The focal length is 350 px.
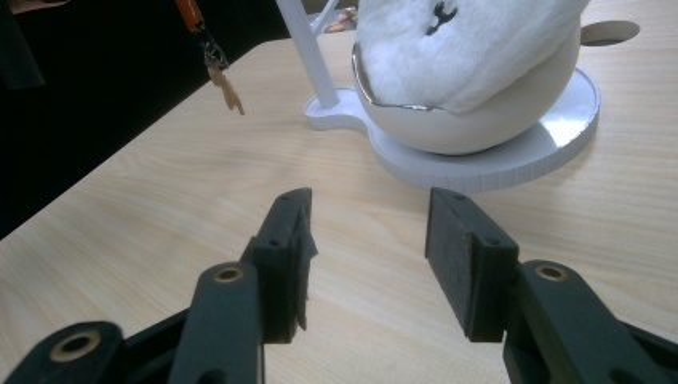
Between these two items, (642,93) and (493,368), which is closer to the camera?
(493,368)

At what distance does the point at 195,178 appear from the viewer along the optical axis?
1.222 ft

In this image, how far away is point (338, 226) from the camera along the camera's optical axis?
0.249 meters

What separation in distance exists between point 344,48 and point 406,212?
0.346m

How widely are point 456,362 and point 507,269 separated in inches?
4.29

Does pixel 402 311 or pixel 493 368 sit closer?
pixel 493 368

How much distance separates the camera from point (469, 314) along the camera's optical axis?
0.253 ft

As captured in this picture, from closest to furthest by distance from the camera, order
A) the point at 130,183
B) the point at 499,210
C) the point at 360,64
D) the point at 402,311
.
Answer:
the point at 402,311, the point at 499,210, the point at 360,64, the point at 130,183

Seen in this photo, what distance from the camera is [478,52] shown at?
0.502ft

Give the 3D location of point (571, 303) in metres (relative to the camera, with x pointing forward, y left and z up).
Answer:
(0.060, -0.040, -0.019)

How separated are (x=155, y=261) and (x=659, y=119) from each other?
38.0 centimetres

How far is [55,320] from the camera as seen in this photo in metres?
0.279

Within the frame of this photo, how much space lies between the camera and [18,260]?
371 mm

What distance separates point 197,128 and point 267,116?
0.114 m

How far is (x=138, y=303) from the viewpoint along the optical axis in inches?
10.28

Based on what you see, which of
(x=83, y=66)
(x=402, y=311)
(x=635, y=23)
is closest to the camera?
(x=402, y=311)

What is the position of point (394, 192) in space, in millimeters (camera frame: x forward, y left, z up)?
(254, -41, -1)

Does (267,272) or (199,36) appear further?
(199,36)

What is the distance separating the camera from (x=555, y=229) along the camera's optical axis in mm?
190

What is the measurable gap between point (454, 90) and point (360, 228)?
110mm

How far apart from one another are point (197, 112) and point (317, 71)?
0.863 ft

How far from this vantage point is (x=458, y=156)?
0.779ft

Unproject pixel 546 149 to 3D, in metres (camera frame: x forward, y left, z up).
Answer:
(0.216, -0.130, 0.026)
